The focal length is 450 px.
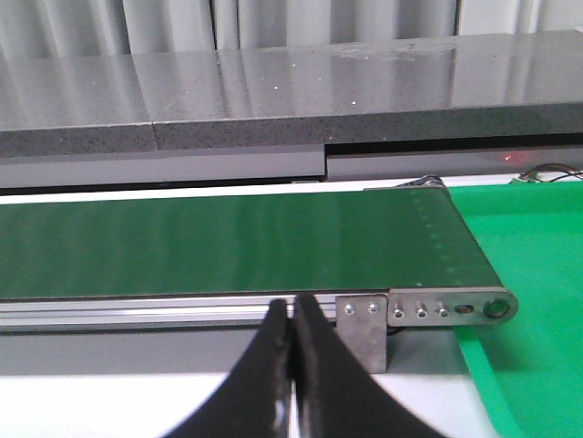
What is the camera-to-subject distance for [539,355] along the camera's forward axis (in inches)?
12.66

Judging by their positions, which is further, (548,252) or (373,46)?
(373,46)

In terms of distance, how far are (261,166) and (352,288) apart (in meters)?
0.346

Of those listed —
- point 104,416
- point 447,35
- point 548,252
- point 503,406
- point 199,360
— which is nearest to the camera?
point 503,406

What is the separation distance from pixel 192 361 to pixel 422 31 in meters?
1.038

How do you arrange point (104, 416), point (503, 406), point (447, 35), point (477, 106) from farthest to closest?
point (447, 35) > point (477, 106) > point (104, 416) > point (503, 406)

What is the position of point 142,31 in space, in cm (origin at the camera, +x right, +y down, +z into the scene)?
(-37.1, -44.8, 114.6)

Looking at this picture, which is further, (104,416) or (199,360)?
(199,360)

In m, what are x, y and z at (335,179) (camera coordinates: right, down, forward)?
(0.065, -0.040, 0.622)

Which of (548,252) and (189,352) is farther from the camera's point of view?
(548,252)

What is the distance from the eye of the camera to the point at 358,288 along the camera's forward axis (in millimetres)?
296

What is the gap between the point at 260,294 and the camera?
300mm

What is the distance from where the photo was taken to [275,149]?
0.601m

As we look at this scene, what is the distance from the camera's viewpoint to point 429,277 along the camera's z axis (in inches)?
11.83

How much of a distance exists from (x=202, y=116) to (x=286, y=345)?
53.9 cm

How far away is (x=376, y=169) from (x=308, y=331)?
0.538 m

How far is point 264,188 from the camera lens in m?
0.609

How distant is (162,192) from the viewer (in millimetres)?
621

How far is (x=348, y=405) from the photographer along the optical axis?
6.8cm

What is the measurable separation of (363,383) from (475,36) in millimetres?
1138

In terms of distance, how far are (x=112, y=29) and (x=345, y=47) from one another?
588 millimetres

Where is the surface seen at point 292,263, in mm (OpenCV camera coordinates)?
(3, 40, 327)

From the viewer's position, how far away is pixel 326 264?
1.060ft
